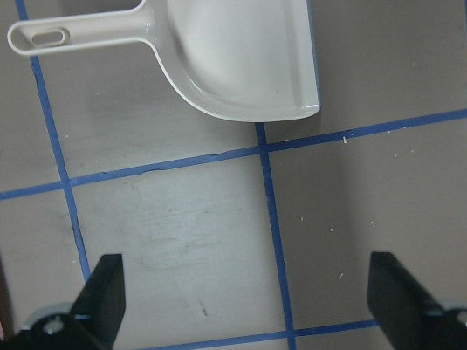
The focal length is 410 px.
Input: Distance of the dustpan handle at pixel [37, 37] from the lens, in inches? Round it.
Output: 15 inches, roughly.
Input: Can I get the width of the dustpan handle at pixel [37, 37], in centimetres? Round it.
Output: Best guess: 3 centimetres.
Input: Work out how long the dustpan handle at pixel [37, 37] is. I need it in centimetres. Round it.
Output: Estimated 14 centimetres.
